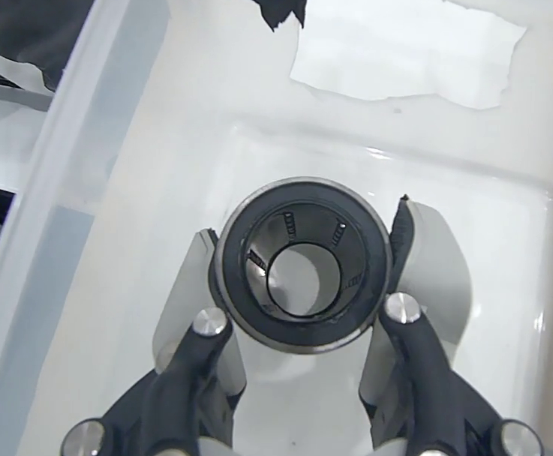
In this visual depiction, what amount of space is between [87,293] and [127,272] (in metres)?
0.020

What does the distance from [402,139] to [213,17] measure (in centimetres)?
9.6

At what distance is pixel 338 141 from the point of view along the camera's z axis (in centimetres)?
18.2

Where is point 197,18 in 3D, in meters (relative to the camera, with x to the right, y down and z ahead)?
(-0.028, -0.073, 0.128)

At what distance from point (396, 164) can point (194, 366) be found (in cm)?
14.0

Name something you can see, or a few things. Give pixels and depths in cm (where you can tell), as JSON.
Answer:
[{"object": "white label", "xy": [401, 45], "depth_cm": 11.4}, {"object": "black-rimmed cylindrical bearing", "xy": [302, 271]}]

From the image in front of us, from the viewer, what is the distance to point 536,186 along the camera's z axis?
167 mm

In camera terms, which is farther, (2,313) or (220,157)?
(220,157)

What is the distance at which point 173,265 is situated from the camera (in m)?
0.176

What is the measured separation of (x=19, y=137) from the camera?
17.90 inches

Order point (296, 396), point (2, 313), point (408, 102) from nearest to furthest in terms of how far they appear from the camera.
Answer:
1. point (2, 313)
2. point (408, 102)
3. point (296, 396)

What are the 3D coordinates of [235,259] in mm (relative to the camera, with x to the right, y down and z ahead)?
(-13, 10, 109)

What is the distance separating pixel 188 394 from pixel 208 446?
0.013 meters

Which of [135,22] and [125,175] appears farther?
[125,175]

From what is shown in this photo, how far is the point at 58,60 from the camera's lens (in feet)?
1.236

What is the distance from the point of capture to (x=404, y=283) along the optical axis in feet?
0.314

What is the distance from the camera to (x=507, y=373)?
155 mm

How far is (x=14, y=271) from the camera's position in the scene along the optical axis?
0.079 meters
